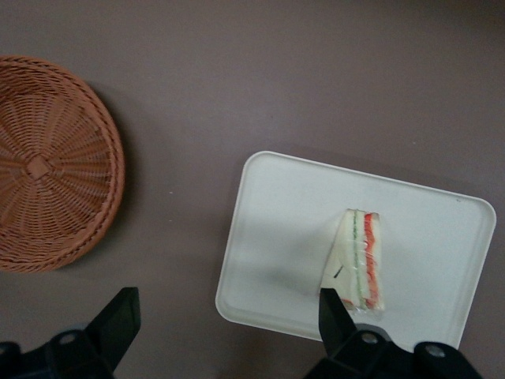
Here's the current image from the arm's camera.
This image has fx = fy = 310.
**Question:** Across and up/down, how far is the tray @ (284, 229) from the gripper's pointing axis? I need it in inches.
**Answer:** The alignment correction needed for the tray @ (284, 229) in the end effector's frame is 2.3 inches right and 2.0 inches down.

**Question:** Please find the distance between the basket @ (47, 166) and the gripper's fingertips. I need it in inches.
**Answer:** I'd put it at 16.5 inches.

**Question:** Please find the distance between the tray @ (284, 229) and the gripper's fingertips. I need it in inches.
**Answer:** I'd put it at 11.9 inches.

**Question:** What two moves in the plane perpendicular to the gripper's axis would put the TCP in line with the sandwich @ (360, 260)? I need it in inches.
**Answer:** It's 6.1 inches right and 3.1 inches down in the gripper's frame.

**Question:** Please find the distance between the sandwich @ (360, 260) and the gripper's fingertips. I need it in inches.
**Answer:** I'd put it at 11.6 inches.

